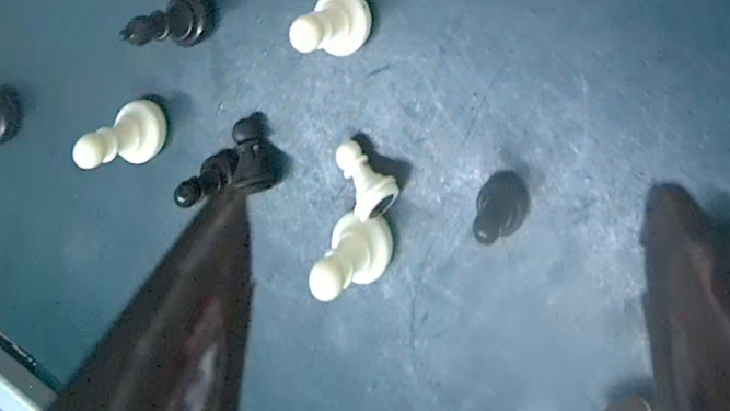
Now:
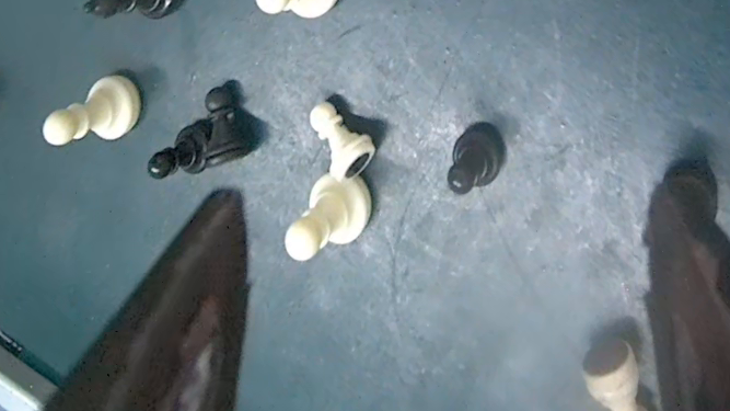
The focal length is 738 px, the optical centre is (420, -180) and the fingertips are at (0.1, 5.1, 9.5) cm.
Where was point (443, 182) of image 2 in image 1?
[466, 229]
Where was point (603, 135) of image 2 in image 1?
[628, 192]
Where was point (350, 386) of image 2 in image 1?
out of view
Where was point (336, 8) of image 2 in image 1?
[366, 47]
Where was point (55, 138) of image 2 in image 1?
[84, 162]
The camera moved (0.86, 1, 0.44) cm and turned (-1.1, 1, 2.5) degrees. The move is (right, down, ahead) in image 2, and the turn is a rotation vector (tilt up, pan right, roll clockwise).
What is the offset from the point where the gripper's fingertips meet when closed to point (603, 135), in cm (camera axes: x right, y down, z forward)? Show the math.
Match in image 1: (628, 192)
Lens distortion: small, but non-square pixels can throw off triangulation
Depth ≈ 23.0 cm
Right of the camera ≈ 5.7 cm
Down from the camera ≈ 9.2 cm
Offset = (right, down, depth) - fingertips = (5.7, 9.2, 23.0) - (0.1, 5.1, 9.5) = (5.6, 4.1, 13.5) cm
If I closed now, would that point be between the fingertips? no
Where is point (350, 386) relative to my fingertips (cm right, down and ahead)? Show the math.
Match in image 1: out of view, so can't triangulate
Depth ≈ 25.2 cm
Right of the camera ≈ -2.4 cm
Down from the camera ≈ 18.1 cm
Offset = (right, down, depth) - fingertips = (-2.4, 18.1, 25.2) - (0.1, 5.1, 9.5) = (-2.5, 13.0, 15.7) cm
If I closed now, would that point be between the fingertips? no
